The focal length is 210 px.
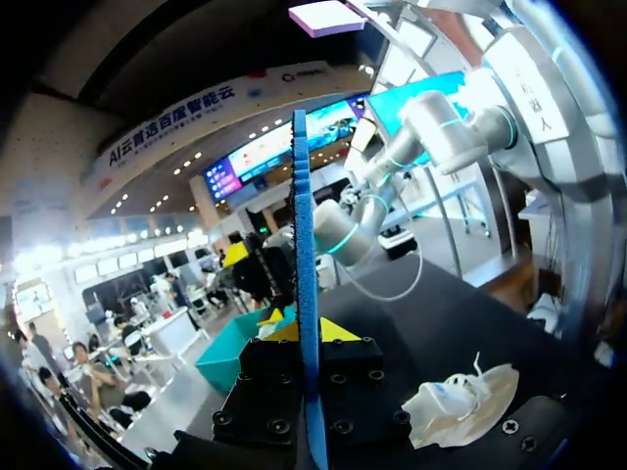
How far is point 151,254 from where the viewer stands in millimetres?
5255

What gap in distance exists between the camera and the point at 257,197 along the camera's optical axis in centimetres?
638.2

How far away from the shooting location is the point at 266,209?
6.34 m

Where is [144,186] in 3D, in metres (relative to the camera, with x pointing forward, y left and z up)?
(4.772, 5.239, 1.673)

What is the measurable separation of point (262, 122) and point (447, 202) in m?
5.49

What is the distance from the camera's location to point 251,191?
638.2 centimetres

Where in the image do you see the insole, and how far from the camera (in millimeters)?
(304, 294), 76 millimeters

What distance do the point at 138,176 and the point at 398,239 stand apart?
6.82 meters

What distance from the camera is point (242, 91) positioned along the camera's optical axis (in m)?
4.15

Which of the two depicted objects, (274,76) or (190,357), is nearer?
(190,357)

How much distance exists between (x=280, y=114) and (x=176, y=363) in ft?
20.93

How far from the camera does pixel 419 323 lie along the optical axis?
1.694 feet

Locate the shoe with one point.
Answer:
(458, 398)

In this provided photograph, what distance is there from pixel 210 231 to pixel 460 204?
6.73 meters

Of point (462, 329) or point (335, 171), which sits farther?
point (335, 171)

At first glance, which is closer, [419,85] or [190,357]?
[190,357]

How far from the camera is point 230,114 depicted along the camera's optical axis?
168.38 inches

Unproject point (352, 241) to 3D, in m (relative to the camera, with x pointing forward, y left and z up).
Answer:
(0.485, -0.095, -0.004)

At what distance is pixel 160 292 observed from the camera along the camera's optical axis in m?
4.24
